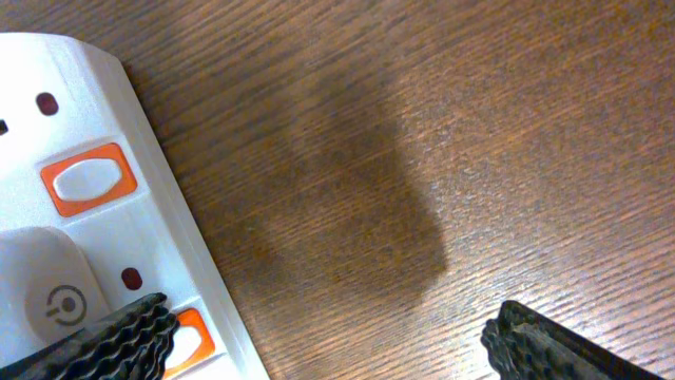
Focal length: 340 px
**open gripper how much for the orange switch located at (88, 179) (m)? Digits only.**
0.015

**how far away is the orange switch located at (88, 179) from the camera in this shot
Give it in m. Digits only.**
0.098

